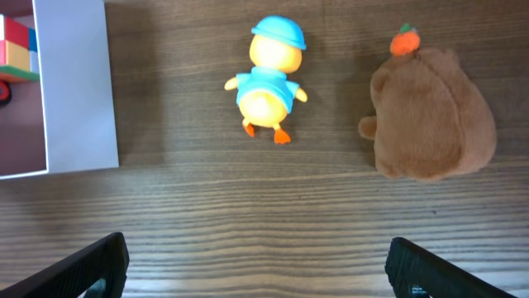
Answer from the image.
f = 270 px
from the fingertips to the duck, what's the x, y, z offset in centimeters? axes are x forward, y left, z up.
14.2, -0.5, 8.3
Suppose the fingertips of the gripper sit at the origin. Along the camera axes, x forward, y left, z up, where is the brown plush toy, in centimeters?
9.8, -12.3, 4.8
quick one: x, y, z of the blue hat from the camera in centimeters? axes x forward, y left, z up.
24.1, -1.3, 10.8
